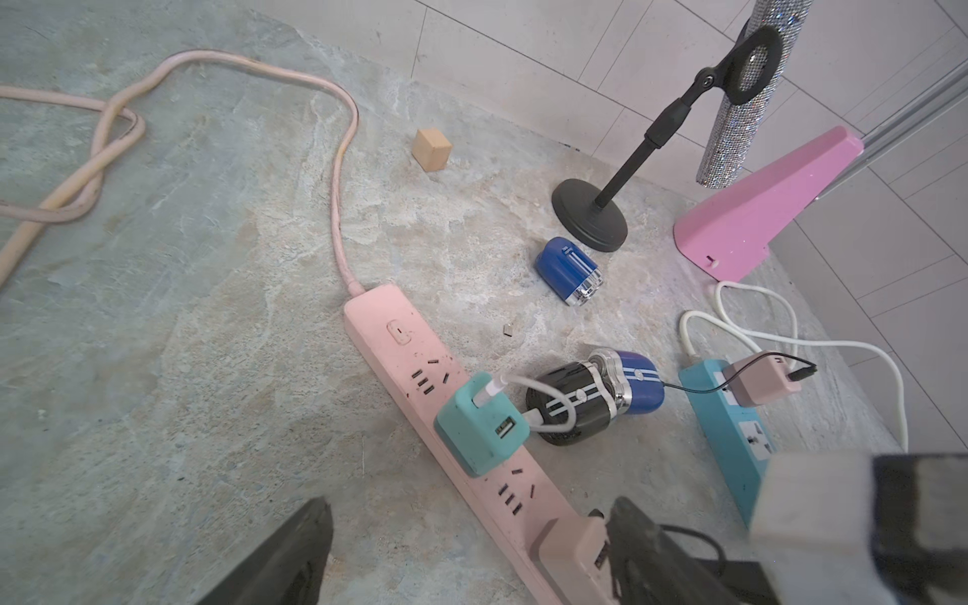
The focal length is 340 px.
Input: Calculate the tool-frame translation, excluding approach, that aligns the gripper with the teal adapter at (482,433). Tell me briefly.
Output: Go 1 cm right and 5 cm down.
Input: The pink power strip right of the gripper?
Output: Yes.
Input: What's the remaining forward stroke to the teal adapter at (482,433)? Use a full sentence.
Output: In the gripper's forward direction, the gap from the tips to the teal adapter at (482,433) measures 8 cm.
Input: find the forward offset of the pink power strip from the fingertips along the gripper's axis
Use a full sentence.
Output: The approach-axis offset between the TCP and the pink power strip is 8 cm.
